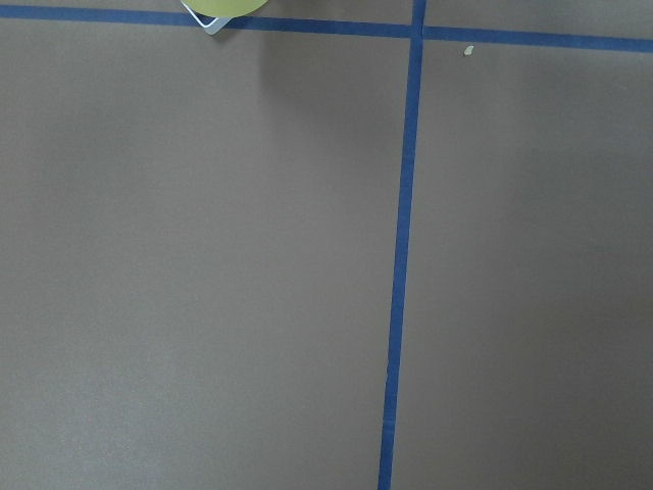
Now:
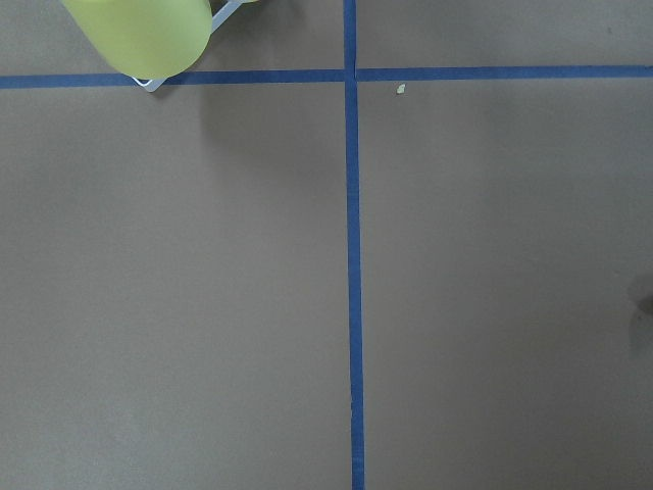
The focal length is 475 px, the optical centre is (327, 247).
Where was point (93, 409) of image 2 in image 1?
[133, 348]
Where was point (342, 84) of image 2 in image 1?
[407, 40]
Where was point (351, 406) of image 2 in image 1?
[386, 369]
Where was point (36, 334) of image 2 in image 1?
[82, 270]
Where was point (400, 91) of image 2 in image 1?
[467, 53]
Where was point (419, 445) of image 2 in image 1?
[451, 413]
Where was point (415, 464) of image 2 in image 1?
[445, 432]
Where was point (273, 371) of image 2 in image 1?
[312, 327]
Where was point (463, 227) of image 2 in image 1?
[518, 199]
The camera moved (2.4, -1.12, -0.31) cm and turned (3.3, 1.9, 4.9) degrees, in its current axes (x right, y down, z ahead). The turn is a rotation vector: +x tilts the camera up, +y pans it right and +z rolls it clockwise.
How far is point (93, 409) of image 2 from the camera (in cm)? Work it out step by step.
Match in image 1: (133, 348)
Lens distortion: small
Corrected for the turn = (133, 348) rotated by (-3.3, -1.9, -4.9) degrees = (122, 396)
Shift in x = 122 - 93 = 29 px
Pixels from centre = 122 - 327 = -205 px
Depth = (focal length * move right - pixels from centre * move ahead) / shift = (475 * 2.4 - (-205) * (-0.31)) / 29 = (1140 - 63.55) / 29 = 1076.45 / 29 = 37.1 cm
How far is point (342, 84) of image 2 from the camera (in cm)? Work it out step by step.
Match in image 1: (407, 40)
Lens distortion: small
Corrected for the turn = (407, 40) rotated by (-3.3, -1.9, -4.9) degrees = (373, 67)
Shift in x = 373 - 342 = 31 px
Pixels from centre = 373 - 327 = 46 px
Depth = (focal length * move right - pixels from centre * move ahead) / shift = (475 * 2.4 - 46 * (-0.31)) / 31 = (1140 - (-14.26)) / 31 = 1154.26 / 31 = 37.2 cm
